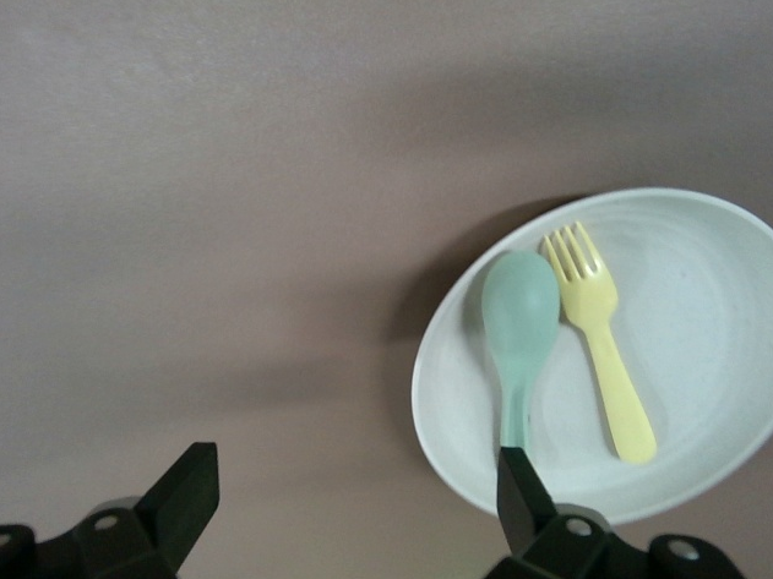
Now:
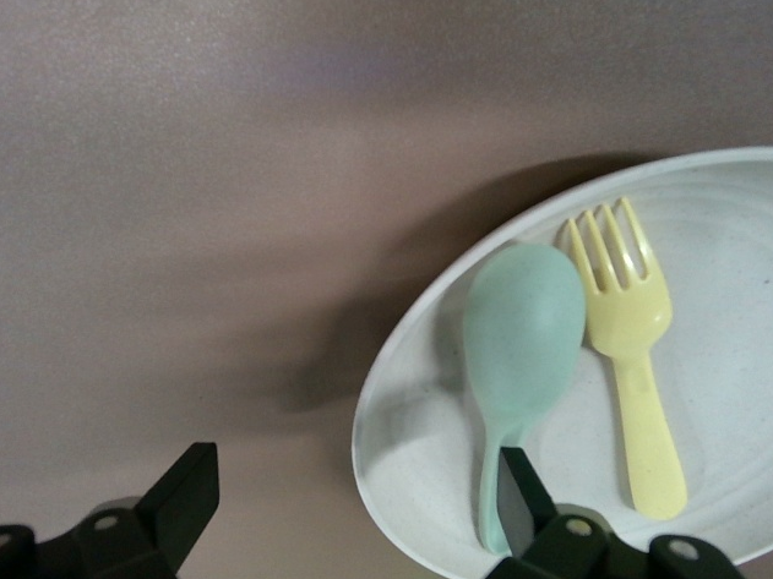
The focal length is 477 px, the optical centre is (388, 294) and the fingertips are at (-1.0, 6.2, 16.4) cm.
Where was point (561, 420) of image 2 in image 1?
[555, 381]
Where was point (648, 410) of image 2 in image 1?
[615, 371]
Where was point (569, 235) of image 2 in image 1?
[545, 246]
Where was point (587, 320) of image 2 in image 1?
[561, 302]
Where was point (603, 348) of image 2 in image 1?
[575, 322]
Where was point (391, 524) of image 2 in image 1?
[438, 460]
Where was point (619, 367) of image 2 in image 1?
[589, 336]
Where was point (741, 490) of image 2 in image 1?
[696, 437]
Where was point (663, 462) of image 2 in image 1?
[632, 413]
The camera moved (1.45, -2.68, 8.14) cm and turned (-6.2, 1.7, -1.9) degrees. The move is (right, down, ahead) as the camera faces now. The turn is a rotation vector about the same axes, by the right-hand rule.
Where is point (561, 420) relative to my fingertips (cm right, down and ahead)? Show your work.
Match in image 1: (555, 381)
Lens distortion: small
With the camera's turn undone = (555, 381) rotated by (6.2, -1.7, 1.9) degrees = (535, 333)
Disparity in y = 333 - 420 = -87 px
Pixels from centre = 333 - 294 = 39 px
Depth = (focal length · move down - pixels from centre · move ahead) / disparity = (477 · (-2.68) - 39 · 8.14) / (-87) = (-1278.36 - 317.46) / (-87) = -1595.82 / (-87) = 18.3 cm
Right of the camera = (x - centre x) · depth / focal length = (561 - 388) · 18.3 / 477 = 6.6 cm
Down from the camera = (y - centre y) · depth / focal length = (420 - 294) · 18.3 / 477 = 4.8 cm
Offset = (right, down, depth) - fingertips = (6.6, 4.8, 18.3) - (-1.0, 6.2, 16.4) = (7.6, -1.4, 1.9) cm
Between the fingers? no
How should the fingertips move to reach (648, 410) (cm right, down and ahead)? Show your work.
Match in image 1: (615, 371)
Lens distortion: small
With the camera's turn undone = (615, 371) rotated by (6.2, -1.7, 1.9) degrees = (593, 325)
Disparity in y = 325 - 410 = -85 px
Pixels from centre = 325 - 294 = 31 px
Depth = (focal length · move down - pixels from centre · move ahead) / disparity = (477 · (-2.68) - 31 · 8.14) / (-85) = (-1278.36 - 252.34) / (-85) = -1530.7 / (-85) = 18.0 cm
Right of the camera ≈ 9.9 cm
Down from the camera ≈ 4.5 cm
Offset = (right, down, depth) - fingertips = (9.9, 4.5, 18.0) - (-1.0, 6.2, 16.4) = (10.9, -1.7, 1.6) cm
Between the fingers? no
